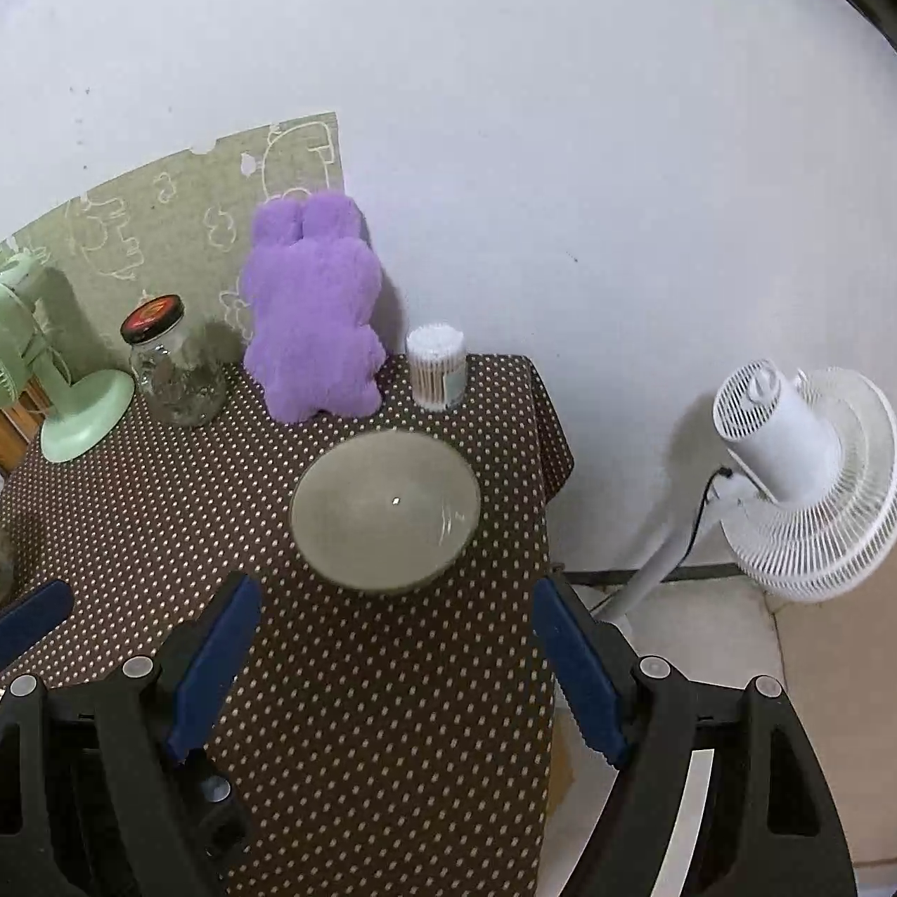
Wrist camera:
Edge to edge, the big bowl spans 12.6 cm.
